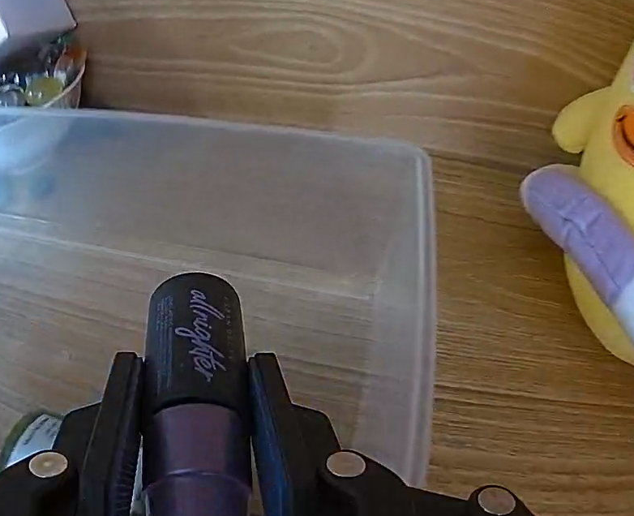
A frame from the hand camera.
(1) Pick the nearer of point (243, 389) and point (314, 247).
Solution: Out of point (243, 389) and point (314, 247), closest to the camera is point (243, 389).
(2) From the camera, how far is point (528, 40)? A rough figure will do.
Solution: The picture puts point (528, 40) at a depth of 0.24 m.
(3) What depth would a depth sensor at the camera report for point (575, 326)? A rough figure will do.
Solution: The distance between the lens and point (575, 326) is 0.23 m.
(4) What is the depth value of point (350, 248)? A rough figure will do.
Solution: Looking through the camera, point (350, 248) is about 0.22 m away.
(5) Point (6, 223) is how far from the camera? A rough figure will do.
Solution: From the viewpoint of this photo, point (6, 223) is 0.24 m away.
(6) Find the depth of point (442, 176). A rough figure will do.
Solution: Point (442, 176) lies at roughly 0.29 m from the camera.
